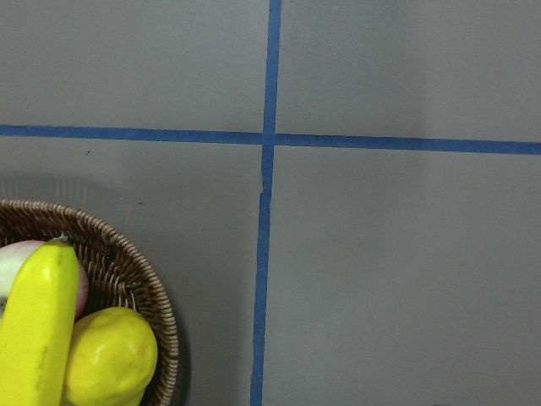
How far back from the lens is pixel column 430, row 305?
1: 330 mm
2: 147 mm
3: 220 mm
1

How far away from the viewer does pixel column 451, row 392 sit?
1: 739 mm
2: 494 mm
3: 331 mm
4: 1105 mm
3

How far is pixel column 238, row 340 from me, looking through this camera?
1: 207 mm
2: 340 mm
2

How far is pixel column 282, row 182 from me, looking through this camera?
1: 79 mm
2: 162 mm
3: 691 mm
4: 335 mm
4

